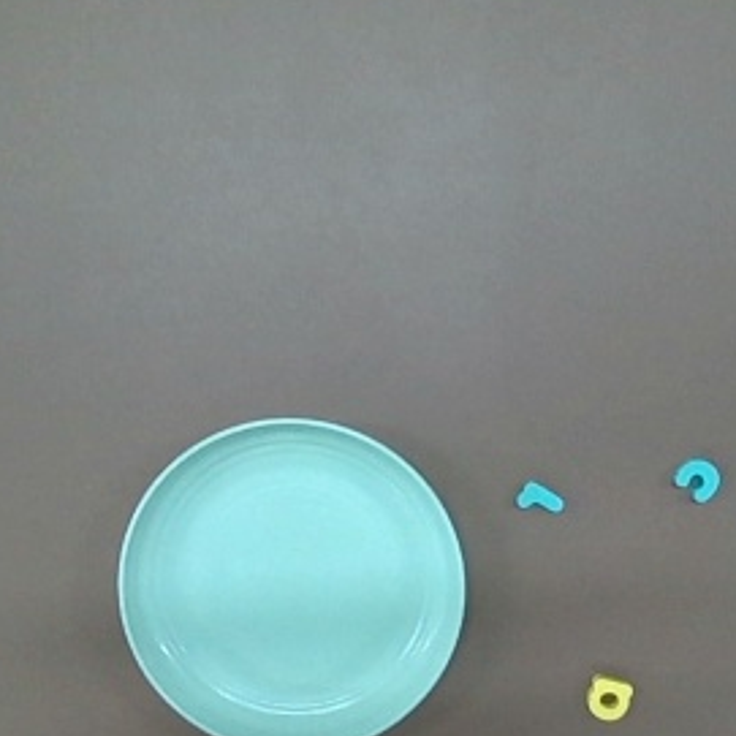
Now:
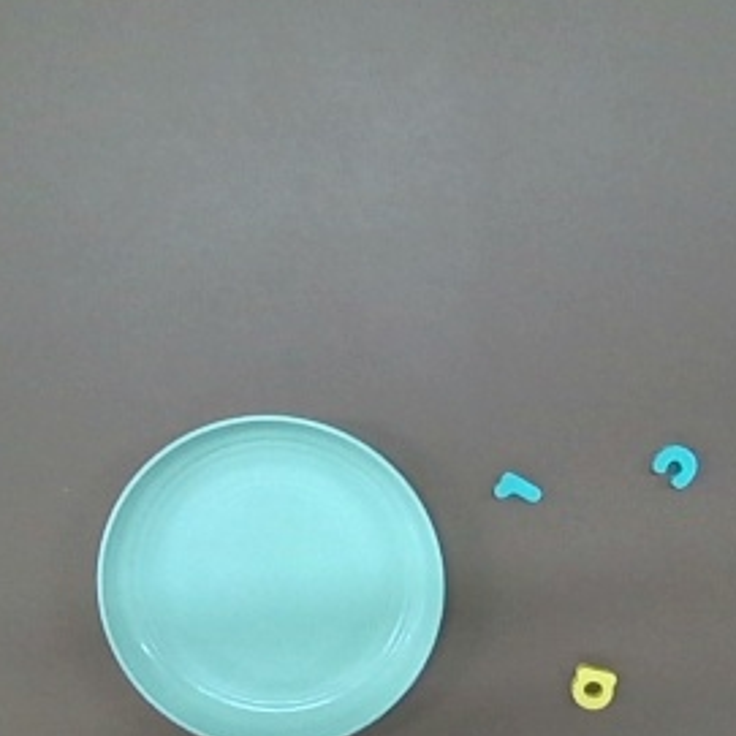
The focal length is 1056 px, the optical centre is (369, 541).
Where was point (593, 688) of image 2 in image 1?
[609, 699]
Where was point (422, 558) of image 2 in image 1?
[443, 564]
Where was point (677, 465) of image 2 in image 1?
[699, 479]
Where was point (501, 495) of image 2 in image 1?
[523, 504]
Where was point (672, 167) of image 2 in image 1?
[703, 182]
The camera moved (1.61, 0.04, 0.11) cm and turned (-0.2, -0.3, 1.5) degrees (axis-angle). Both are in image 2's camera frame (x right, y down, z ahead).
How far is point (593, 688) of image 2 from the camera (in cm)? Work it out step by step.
Match in image 1: (609, 699)
Lens distortion: small
Corrected for the turn = (609, 699) rotated by (0.2, 0.3, -1.5) degrees = (619, 689)
Disparity in x = 619 - 593 = 26 px
Pixels from centre = 619 - 369 = 250 px
Depth = (focal length * move right - pixels from centre * move ahead) / disparity = (1056 * 1.61 - 250 * 0.11) / 26 = (1700.16 - 27.5) / 26 = 1672.66 / 26 = 64.3 cm
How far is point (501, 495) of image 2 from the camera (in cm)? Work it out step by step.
Match in image 1: (523, 504)
Lens distortion: small
Corrected for the turn = (523, 504) rotated by (0.2, 0.3, -1.5) degrees = (528, 496)
Disparity in x = 528 - 501 = 27 px
Pixels from centre = 528 - 369 = 159 px
Depth = (focal length * move right - pixels from centre * move ahead) / disparity = (1056 * 1.61 - 159 * 0.11) / 27 = (1700.16 - 17.49) / 27 = 1682.67 / 27 = 62.3 cm
